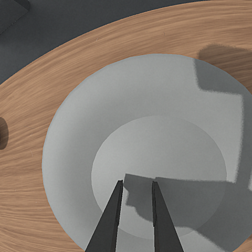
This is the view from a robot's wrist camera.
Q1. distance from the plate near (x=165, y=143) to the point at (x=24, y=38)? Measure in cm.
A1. Estimated: 140.6 centimeters.

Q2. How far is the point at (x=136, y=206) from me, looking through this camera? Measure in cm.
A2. It's roughly 13.9 centimeters from the lens.

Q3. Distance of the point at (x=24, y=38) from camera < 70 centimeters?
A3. nope

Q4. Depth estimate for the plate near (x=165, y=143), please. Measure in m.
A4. It's 0.131 meters away.

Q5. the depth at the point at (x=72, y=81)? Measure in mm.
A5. It's roughly 151 millimeters from the lens.

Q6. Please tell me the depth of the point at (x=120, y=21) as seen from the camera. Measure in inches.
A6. Estimated at 5.4 inches.

